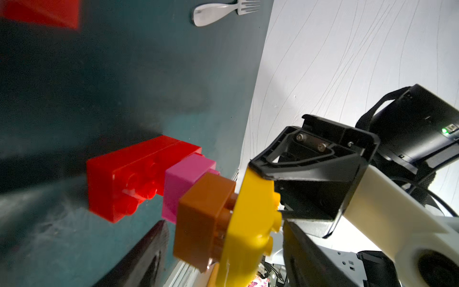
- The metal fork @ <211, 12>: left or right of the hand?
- Left!
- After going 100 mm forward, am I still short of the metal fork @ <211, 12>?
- yes
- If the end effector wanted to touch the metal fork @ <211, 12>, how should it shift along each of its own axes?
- Left 16 mm, up 122 mm and forward 142 mm
